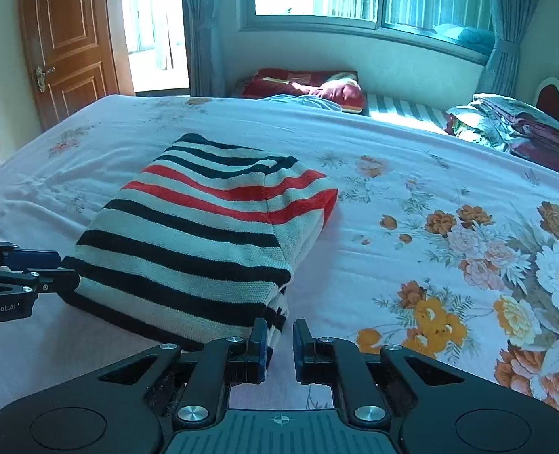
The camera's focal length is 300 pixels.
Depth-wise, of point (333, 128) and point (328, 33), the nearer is point (333, 128).
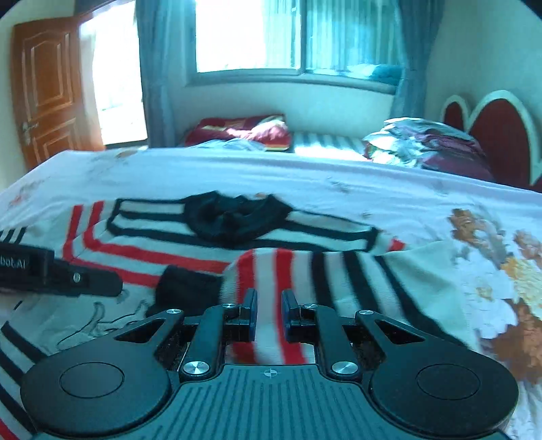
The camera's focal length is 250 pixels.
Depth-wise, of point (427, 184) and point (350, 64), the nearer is point (427, 184).
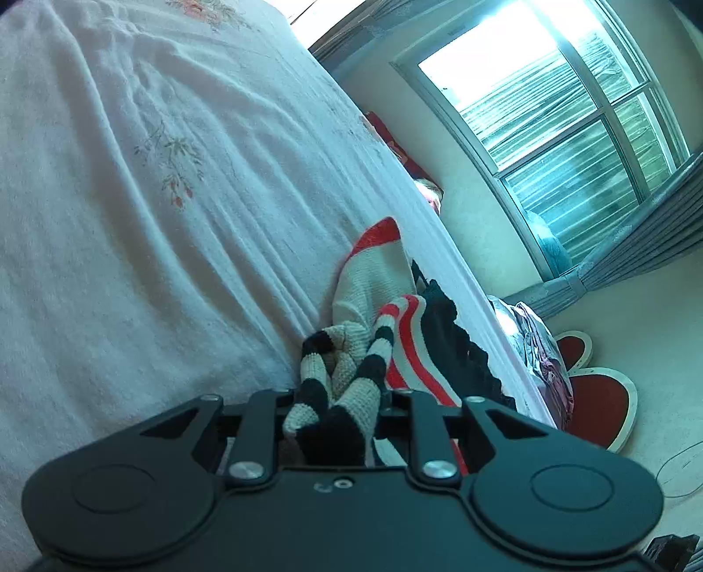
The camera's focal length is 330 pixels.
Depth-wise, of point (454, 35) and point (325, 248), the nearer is point (325, 248).
